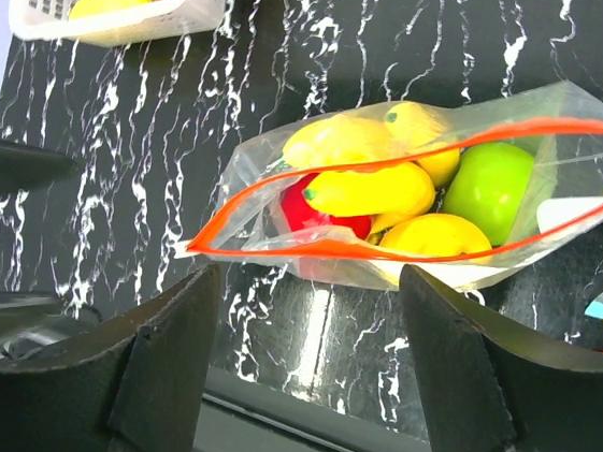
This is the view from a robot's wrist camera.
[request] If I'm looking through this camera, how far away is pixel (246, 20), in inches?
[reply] 19 inches
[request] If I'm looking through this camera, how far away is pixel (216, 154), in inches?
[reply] 19 inches
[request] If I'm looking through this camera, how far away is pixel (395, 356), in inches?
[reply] 15 inches
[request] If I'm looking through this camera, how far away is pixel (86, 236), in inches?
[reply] 22 inches
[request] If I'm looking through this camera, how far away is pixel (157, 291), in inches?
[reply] 20 inches
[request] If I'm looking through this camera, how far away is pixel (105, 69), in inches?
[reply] 22 inches
